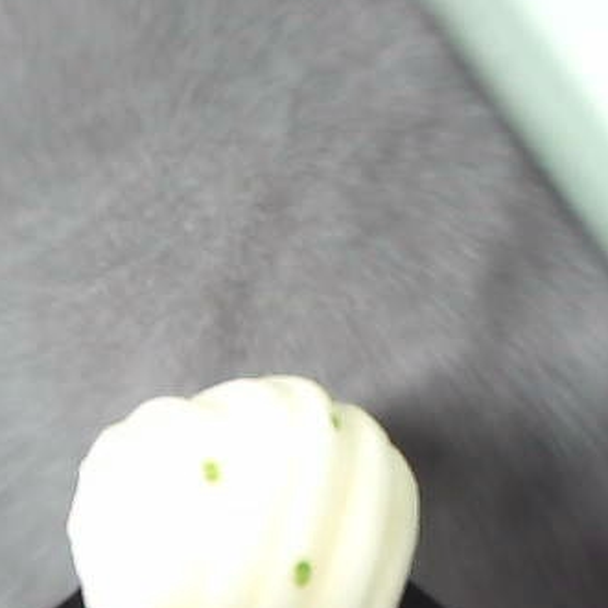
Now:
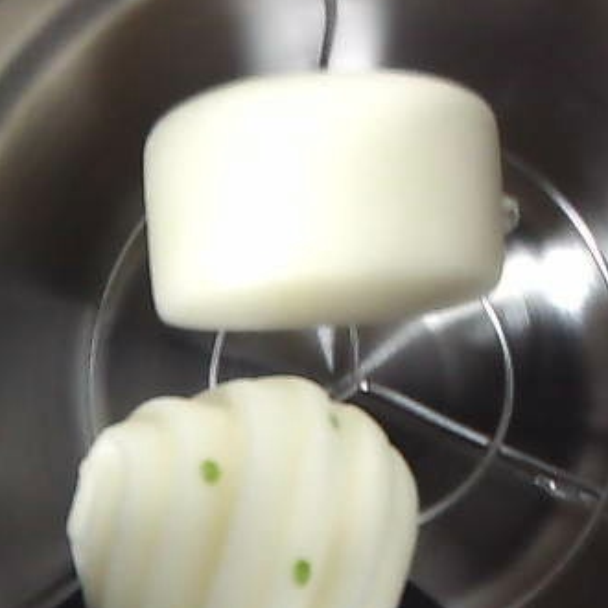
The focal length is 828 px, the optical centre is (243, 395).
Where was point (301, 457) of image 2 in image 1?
moved
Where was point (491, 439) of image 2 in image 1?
out of view
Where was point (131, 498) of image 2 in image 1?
moved
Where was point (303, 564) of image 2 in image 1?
moved
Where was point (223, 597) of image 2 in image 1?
moved
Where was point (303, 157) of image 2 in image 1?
out of view
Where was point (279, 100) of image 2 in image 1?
out of view
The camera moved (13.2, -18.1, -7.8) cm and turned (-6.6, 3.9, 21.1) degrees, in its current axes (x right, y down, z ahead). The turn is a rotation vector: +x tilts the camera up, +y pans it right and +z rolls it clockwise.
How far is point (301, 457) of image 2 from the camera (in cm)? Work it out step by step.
Match in image 1: it moved, so can't triangulate
Estimated depth ≈ 9.3 cm
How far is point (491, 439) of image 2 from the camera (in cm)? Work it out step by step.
Match in image 1: out of view, so can't triangulate
Estimated depth ≈ 17.1 cm
